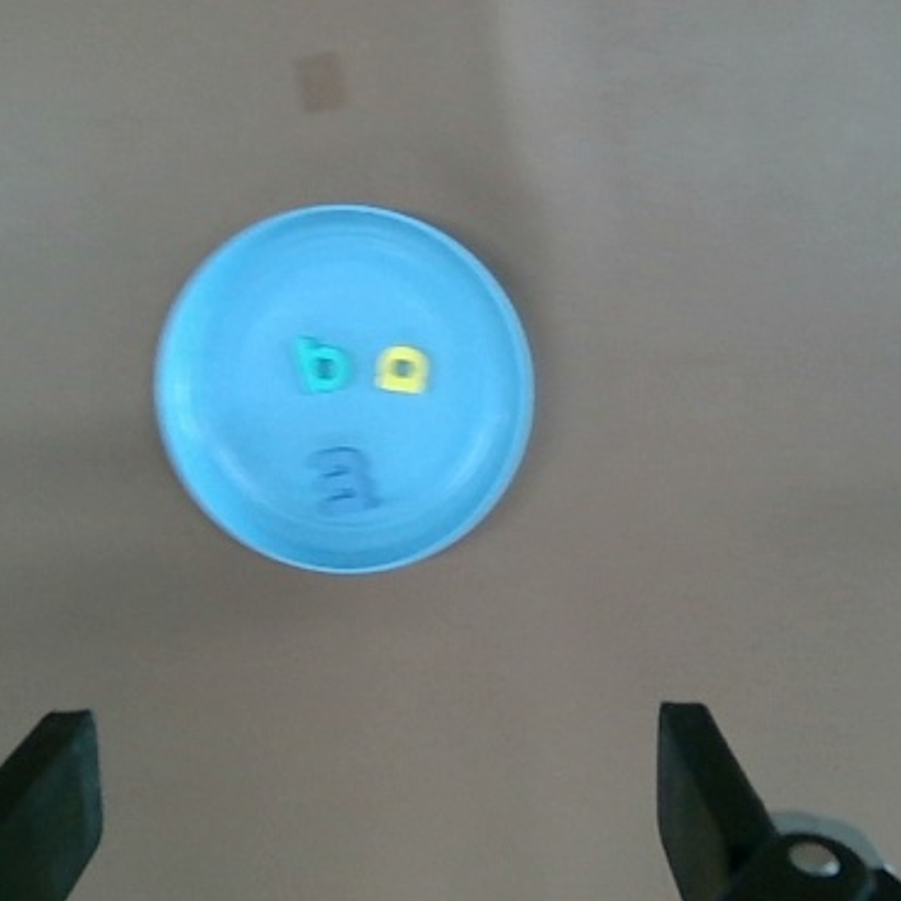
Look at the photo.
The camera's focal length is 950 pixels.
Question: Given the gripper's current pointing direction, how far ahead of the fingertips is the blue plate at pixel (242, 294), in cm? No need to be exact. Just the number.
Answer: 35

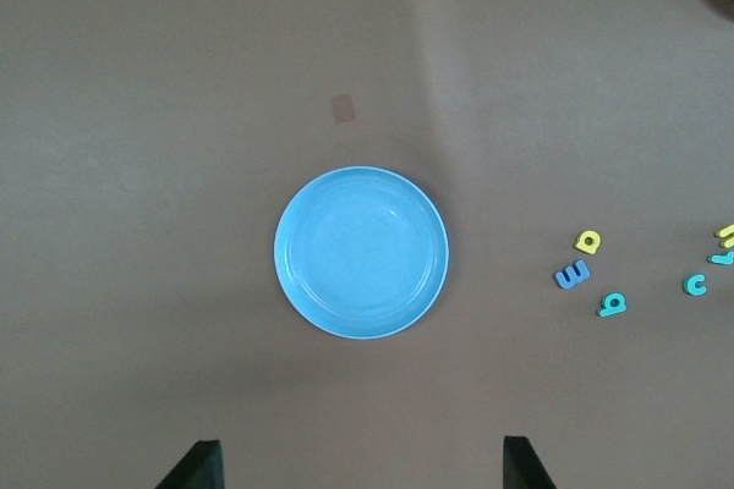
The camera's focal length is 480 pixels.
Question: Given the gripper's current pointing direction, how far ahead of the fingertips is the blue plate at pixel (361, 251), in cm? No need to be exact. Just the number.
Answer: 40

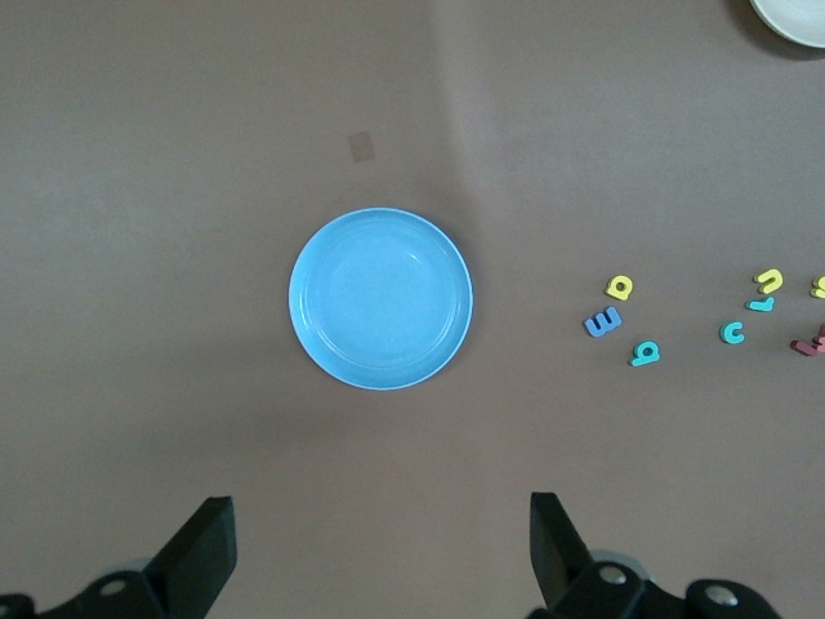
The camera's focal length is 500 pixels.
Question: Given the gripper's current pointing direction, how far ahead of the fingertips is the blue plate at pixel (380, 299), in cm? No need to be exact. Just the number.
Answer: 40

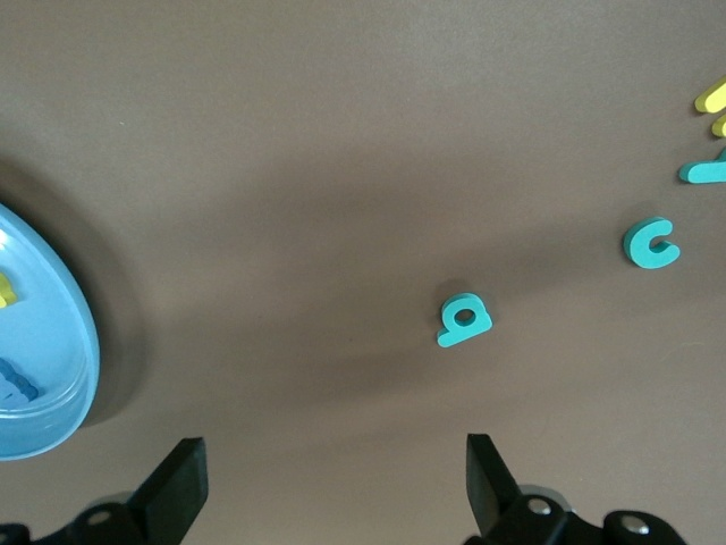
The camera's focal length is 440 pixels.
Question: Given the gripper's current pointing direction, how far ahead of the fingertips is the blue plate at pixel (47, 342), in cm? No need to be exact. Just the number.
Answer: 11

